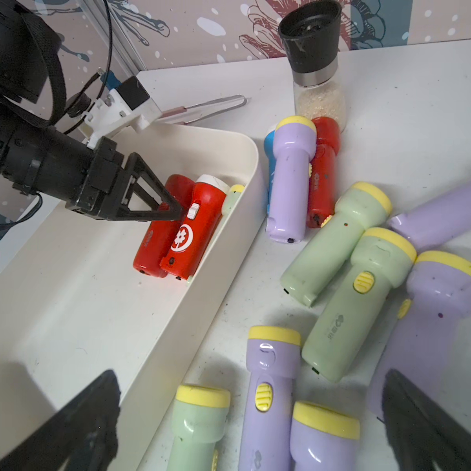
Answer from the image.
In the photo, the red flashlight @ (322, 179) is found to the right of the gripper.
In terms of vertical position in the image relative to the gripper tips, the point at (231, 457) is further down.
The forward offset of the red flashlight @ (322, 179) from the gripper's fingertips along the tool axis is 21.3 centimetres.
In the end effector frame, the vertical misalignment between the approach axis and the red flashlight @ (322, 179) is 1.0 centimetres up.
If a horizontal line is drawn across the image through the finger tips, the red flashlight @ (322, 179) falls above it.
